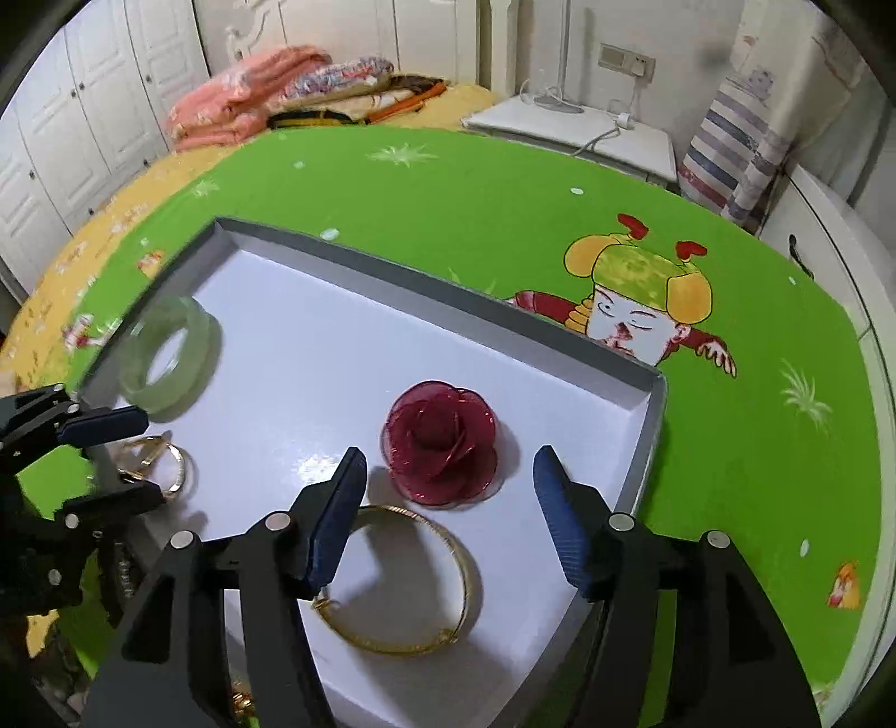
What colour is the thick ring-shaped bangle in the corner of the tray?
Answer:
Pale green
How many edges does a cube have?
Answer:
Twelve
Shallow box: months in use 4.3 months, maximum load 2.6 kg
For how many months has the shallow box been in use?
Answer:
The shallow box has been in use for 4.3 months.
Find the true width of the red fabric rose near (443, 443). Reply in plain English.
Answer:
Best guess: 0.041 m.
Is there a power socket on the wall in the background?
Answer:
Yes, there is.
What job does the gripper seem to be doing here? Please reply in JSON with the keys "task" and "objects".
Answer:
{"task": "picking up or sorting small accessories in a shallow box", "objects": ["fabric flower", "bangles", "small gold-coloured jewellery"]}
